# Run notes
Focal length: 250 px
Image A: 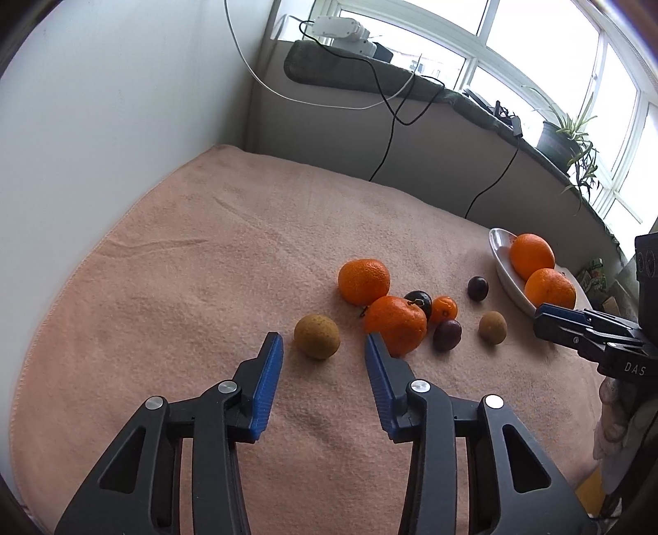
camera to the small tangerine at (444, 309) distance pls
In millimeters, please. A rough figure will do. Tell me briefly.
The depth is 178mm.
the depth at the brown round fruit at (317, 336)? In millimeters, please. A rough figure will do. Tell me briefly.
133mm from the camera.
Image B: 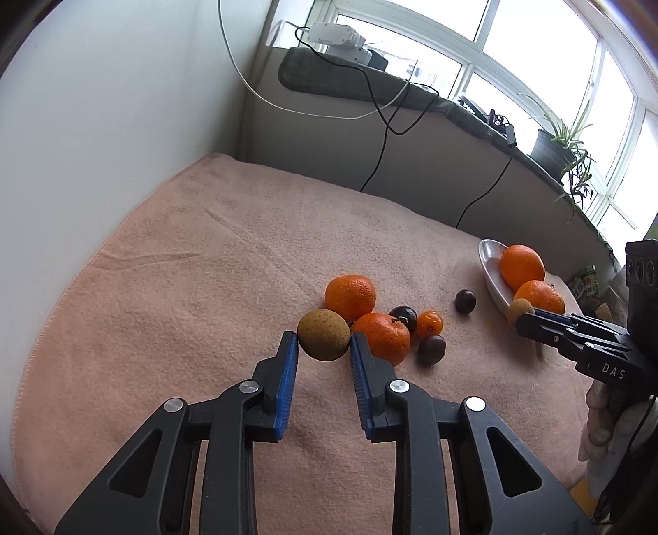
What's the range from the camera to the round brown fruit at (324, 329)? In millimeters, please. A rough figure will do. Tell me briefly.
Looks like 113mm.
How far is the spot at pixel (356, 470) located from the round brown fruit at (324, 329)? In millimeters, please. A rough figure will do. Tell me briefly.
Somewhere around 87mm.
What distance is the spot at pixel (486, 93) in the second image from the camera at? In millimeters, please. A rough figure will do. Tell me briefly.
It's roughly 853mm from the lens.
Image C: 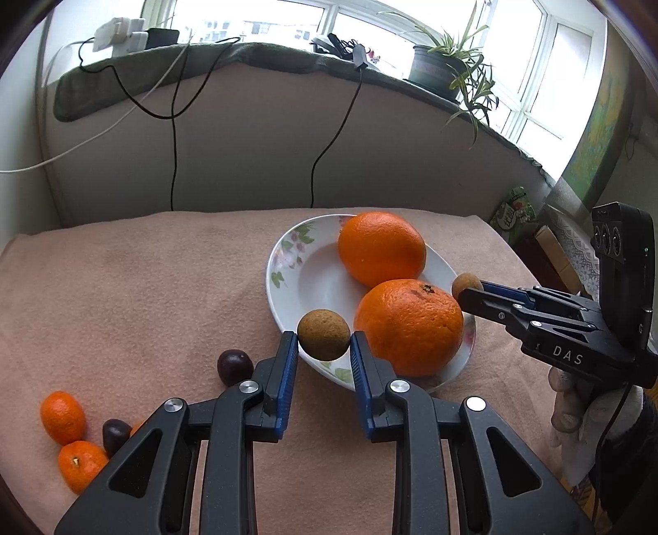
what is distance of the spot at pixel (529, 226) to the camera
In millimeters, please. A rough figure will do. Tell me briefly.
Depth: 638mm.
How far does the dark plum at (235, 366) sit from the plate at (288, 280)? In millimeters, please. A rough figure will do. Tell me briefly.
Around 75mm, point to point.
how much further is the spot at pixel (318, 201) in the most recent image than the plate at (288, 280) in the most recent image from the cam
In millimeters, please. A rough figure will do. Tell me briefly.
Just about 275mm.
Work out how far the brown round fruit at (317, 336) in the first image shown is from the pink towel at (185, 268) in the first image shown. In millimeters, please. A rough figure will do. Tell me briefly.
About 107mm apart.
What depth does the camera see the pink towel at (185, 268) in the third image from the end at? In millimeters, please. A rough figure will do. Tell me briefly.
Maybe 163mm.
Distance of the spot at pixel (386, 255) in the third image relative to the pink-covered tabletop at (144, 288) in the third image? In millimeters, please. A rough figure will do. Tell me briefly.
Looks like 197mm.
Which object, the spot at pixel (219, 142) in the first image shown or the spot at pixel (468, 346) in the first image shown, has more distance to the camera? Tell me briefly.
The spot at pixel (219, 142) in the first image shown.
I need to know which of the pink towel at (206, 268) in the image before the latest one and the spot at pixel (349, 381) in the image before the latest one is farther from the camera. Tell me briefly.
The pink towel at (206, 268) in the image before the latest one.
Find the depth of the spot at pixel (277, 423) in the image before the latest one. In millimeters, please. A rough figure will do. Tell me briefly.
Estimated at 65mm.
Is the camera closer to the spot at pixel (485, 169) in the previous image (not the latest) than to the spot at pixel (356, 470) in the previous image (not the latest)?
No
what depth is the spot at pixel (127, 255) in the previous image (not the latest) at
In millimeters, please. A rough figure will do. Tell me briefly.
160mm, roughly.
